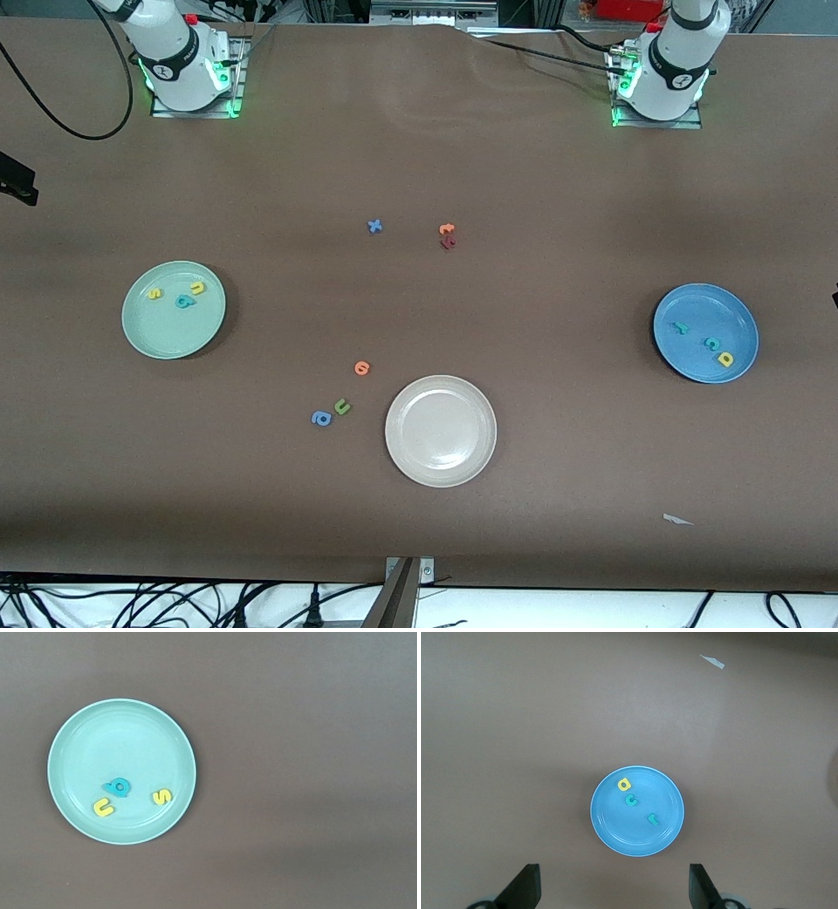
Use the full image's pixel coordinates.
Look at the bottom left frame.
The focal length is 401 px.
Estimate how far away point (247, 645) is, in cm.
52.6
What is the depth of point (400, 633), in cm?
52.9
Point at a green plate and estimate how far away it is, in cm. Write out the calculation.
Pixel: (120, 733)
Opposite edges: (47, 772), (196, 772)
Apparent span = 196 - 47 = 149 px
True span ≈ 20.0 cm
Distance from the camera = focal length × true span / apparent span = 401 × 20.0 / 149 = 53.8 cm
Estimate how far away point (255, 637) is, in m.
0.524
